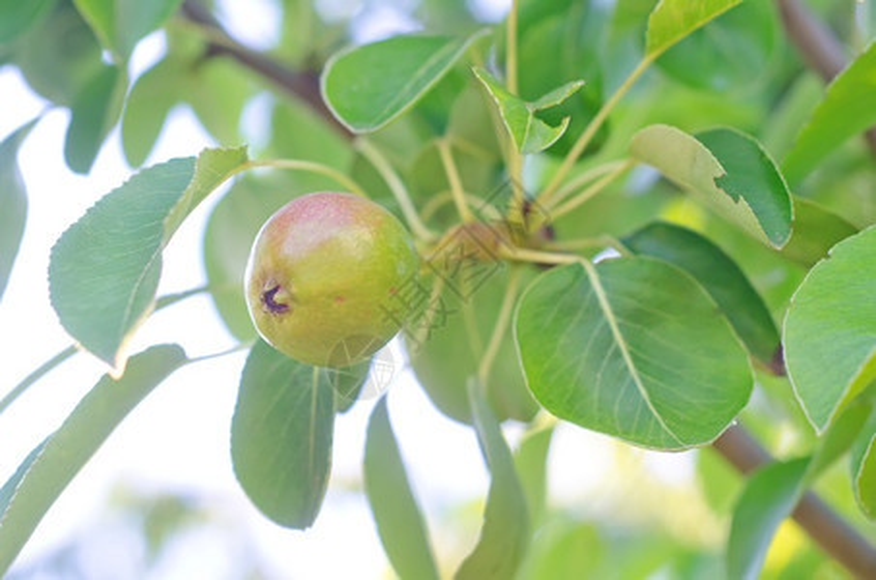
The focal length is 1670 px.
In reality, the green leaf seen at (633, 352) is 3.8 cm wide.
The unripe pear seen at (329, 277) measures 3.5 cm across.
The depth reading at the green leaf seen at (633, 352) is 35.7 cm.
